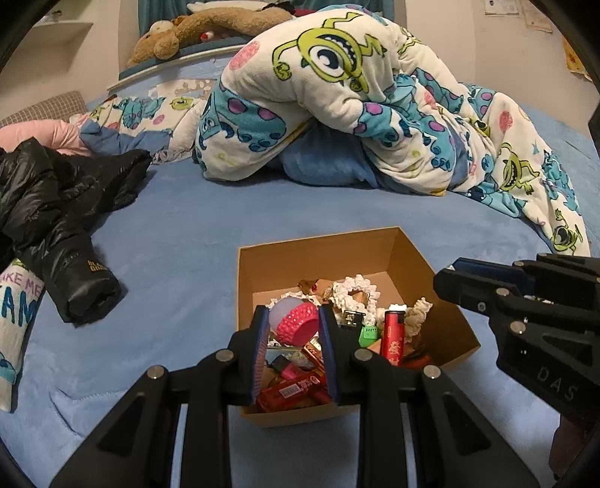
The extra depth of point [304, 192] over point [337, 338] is 432 mm.
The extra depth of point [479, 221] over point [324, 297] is 157 mm.
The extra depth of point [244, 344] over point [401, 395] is 26 mm.
